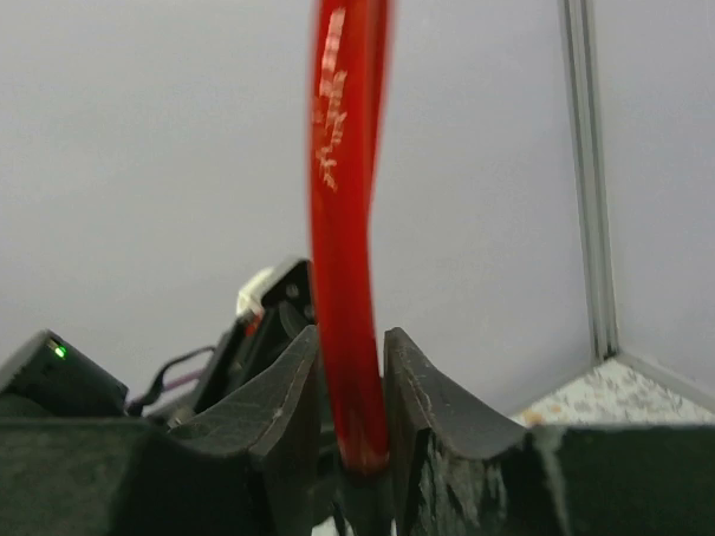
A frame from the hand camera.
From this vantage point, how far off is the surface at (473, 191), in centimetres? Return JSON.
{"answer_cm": 70.8}
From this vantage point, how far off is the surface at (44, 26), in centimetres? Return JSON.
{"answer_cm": 47.6}
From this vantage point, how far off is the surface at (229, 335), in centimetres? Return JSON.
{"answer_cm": 26.7}
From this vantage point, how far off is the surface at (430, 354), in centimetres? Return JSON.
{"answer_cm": 76.5}
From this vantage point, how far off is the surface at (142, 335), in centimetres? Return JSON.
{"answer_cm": 59.2}
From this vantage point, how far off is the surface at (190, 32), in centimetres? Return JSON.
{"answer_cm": 52.3}
